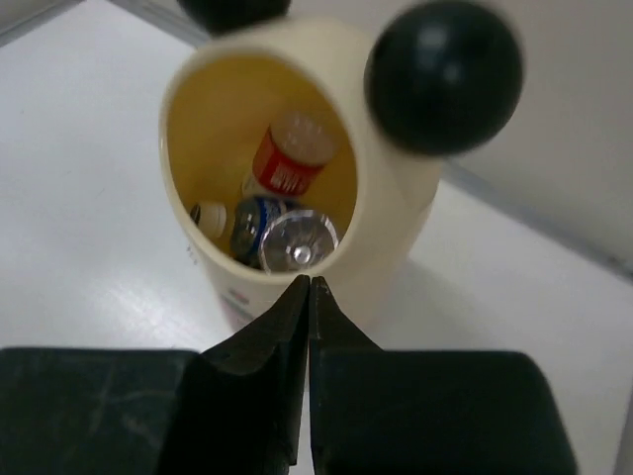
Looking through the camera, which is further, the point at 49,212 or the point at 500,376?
the point at 49,212

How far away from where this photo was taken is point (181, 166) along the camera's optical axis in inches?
10.24

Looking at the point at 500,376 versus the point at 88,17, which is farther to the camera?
the point at 88,17

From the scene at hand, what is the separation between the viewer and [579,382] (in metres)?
0.478

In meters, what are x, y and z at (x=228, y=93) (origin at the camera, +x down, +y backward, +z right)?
(-0.096, -0.262, -0.065)

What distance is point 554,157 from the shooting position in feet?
1.691

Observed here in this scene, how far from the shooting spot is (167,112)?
234 mm

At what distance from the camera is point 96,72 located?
0.665m

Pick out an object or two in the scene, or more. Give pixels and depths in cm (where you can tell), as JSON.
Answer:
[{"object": "red-labelled bottle", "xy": [288, 163]}, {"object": "bin", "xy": [396, 228], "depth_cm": 23.7}]

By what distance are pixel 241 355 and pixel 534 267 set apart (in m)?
0.571

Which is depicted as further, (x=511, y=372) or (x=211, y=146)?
(x=211, y=146)

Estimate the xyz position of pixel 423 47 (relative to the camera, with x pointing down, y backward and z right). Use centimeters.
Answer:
(-8.0, -16.5, 4.2)

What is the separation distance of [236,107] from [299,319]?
0.701 ft

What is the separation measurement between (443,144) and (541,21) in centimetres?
34.8

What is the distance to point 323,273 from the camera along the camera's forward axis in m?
0.215

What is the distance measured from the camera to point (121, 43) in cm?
70.7

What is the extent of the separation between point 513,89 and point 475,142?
26 mm

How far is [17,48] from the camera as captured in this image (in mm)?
678
